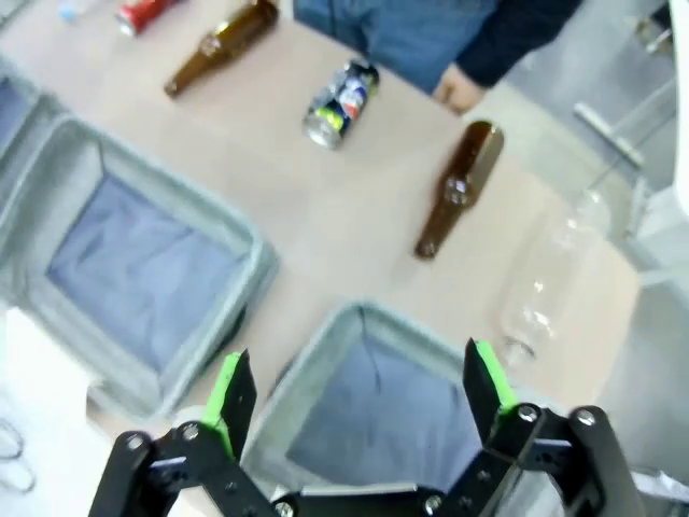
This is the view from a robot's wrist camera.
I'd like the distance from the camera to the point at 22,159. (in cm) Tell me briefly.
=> Depth: 35.8 cm.
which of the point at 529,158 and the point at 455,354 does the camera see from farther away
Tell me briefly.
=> The farther one is the point at 529,158.
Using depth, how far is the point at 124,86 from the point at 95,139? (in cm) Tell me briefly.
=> They're about 14.5 cm apart.
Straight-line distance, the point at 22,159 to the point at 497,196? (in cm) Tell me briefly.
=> About 61.2 cm, straight-line.
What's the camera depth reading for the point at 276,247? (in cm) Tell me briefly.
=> It's 43.3 cm away.
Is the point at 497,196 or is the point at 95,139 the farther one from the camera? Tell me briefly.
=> The farther one is the point at 497,196.
